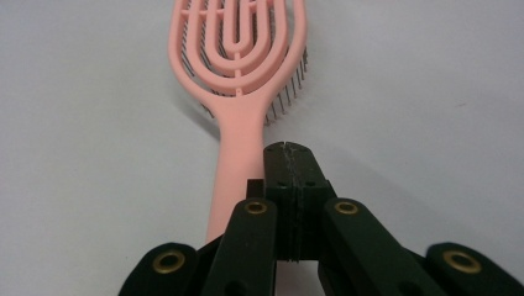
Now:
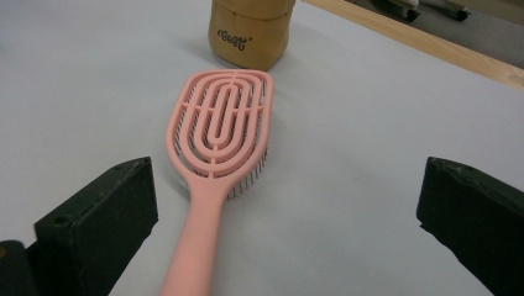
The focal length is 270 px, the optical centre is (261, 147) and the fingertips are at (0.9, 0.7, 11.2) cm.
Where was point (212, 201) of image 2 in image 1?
[248, 123]
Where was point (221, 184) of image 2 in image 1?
[255, 100]
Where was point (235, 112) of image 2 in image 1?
[253, 6]
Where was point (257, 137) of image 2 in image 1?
[291, 31]
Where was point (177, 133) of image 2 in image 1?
[183, 52]
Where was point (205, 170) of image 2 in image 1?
[231, 88]
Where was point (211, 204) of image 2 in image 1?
[247, 126]
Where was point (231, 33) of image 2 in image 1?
out of view
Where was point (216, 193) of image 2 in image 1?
[251, 112]
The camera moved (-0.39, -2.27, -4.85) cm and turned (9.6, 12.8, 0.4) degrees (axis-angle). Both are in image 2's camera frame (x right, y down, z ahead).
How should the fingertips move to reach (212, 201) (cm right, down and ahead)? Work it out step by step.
In image 1: (248, 123)
Lens distortion: small
With the camera's turn undone = (248, 123) rotated by (-9.6, -12.8, -0.4) degrees = (186, 169)
Parallax in y = 169 - 201 = -32 px
Pixels from centre = 169 - 147 = 22 px
Depth = (focal length * move down - pixels from centre * move ahead) / parallax = (270 * (-2.27) - 22 * (-4.85)) / (-32) = (-612.9 - (-106.7)) / (-32) = -506.2 / (-32) = 15.8 cm
Right of the camera = (x - centre x) * depth / focal length = (212 - 261) * 15.8 / 270 = -2.9 cm
Down from the camera = (y - centre y) * depth / focal length = (201 - 147) * 15.8 / 270 = 3.2 cm
Offset = (right, down, depth) - fingertips = (-2.9, 3.2, 15.8) - (0.9, 0.7, 11.2) = (-3.8, 2.5, 4.6) cm
Would closing now pinch that exact spot? no
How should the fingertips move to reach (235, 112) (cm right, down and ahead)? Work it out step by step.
In image 1: (253, 6)
Lens distortion: small
With the camera's turn undone = (253, 6) rotated by (-9.6, -12.8, -0.4) degrees = (193, 56)
Parallax in y = 56 - 112 = -56 px
Pixels from centre = 56 - 147 = -91 px
Depth = (focal length * move down - pixels from centre * move ahead) / parallax = (270 * (-2.27) - (-91) * (-4.85)) / (-56) = (-612.9 - 441.35) / (-56) = -1054.25 / (-56) = 18.8 cm
Right of the camera = (x - centre x) * depth / focal length = (235 - 261) * 18.8 / 270 = -1.8 cm
Down from the camera = (y - centre y) * depth / focal length = (112 - 147) * 18.8 / 270 = -2.4 cm
Offset = (right, down, depth) - fingertips = (-1.8, -2.4, 18.8) - (0.9, 0.7, 11.2) = (-2.7, -3.1, 7.6) cm
Would closing now pinch that exact spot? no
